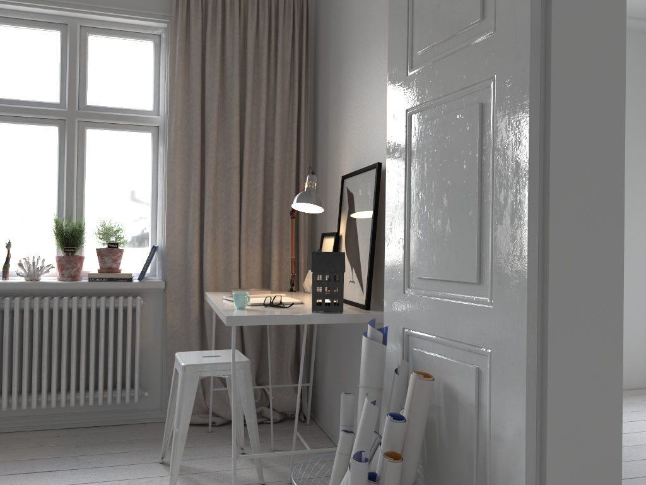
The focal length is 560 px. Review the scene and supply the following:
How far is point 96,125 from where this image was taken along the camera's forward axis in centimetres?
330

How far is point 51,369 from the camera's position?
3138 millimetres

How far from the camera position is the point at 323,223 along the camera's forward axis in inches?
129

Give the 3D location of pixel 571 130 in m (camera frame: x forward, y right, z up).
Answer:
(1.38, 0.61, 0.27)

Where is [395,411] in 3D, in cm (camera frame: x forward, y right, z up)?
(176, 23, -54)

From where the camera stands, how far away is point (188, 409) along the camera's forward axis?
2.35m

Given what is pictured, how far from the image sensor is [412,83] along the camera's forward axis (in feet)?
5.97

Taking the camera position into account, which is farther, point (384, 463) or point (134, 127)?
point (134, 127)

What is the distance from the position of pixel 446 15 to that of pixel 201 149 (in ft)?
6.51

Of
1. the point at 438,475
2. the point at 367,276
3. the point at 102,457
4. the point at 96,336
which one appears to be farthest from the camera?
the point at 96,336

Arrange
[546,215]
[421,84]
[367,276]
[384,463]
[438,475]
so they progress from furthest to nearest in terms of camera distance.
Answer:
[367,276] → [421,84] → [438,475] → [384,463] → [546,215]

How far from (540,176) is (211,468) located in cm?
202

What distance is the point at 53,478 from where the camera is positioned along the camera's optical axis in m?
2.46

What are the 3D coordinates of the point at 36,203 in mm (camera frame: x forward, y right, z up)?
(3234, -1658, 217)

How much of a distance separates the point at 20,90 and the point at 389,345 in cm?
265

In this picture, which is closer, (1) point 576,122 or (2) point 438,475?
(1) point 576,122

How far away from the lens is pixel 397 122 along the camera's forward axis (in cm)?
190

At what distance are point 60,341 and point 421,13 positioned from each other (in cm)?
259

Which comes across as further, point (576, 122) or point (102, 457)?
point (102, 457)

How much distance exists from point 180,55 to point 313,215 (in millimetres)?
1221

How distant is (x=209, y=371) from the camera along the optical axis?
7.85ft

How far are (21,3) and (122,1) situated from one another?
535 mm

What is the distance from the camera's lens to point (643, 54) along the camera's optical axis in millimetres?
4293
